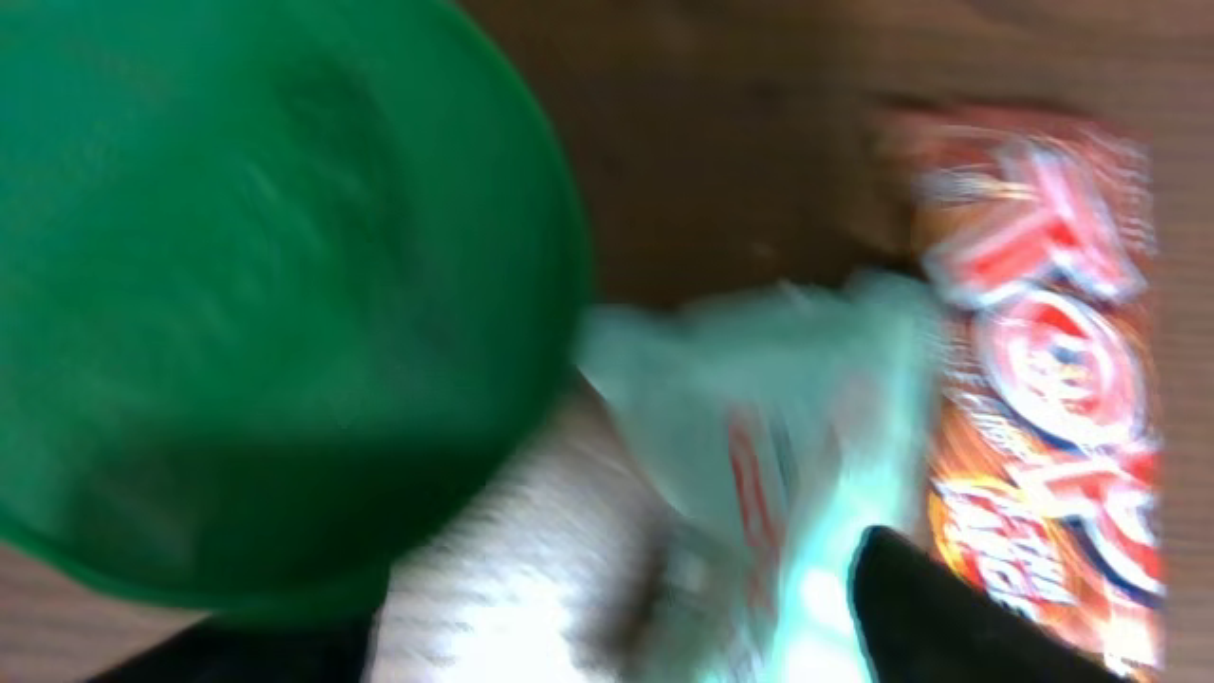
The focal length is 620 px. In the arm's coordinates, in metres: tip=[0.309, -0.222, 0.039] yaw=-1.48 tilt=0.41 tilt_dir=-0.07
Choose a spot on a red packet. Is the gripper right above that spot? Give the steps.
Red packet: at (1027, 177)
Going straight down, the gripper lands at: (593, 474)
Gap right in the picture ≈ 0.097 m
Gap up in the picture ≈ 0.071 m
Picture right, in the arm's axes = (cos(yaw), sin(yaw)) = (cos(-1.48), sin(-1.48)) = (0.091, -0.996)
Picture up, in the arm's axes = (-sin(yaw), cos(yaw)) = (0.996, 0.091)
Move = gap right · picture right + gap up · picture up = 0.097 · (0.091, -0.996) + 0.071 · (0.996, 0.091) = (0.080, -0.090) m
Target = tip + move = (0.309, -0.222) + (0.080, -0.090) = (0.389, -0.312) m
Distance to move = √(0.080² + (-0.090)²) = 0.120 m
Lined up (within 0.02 m)? 0.120 ≥ 0.02, so no
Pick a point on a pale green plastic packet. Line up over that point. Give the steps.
Pale green plastic packet: at (765, 389)
Going straight down, the gripper lands at: (593, 474)
Gap right in the picture ≈ 0.031 m
Gap up in the picture ≈ 0.024 m
Picture right, in the arm's axes = (cos(yaw), sin(yaw)) = (cos(-1.48), sin(-1.48)) = (0.091, -0.996)
Picture up, in the arm's axes = (-sin(yaw), cos(yaw)) = (0.996, 0.091)
Move = gap right · picture right + gap up · picture up = 0.031 · (0.091, -0.996) + 0.024 · (0.996, 0.091) = (0.027, -0.029) m
Target = tip + move = (0.309, -0.222) + (0.027, -0.029) = (0.336, -0.251) m
Distance to move = √(0.027² + (-0.029)²) = 0.040 m
Lined up to begin with (within 0.02 m)? 0.040 ≥ 0.02, so no
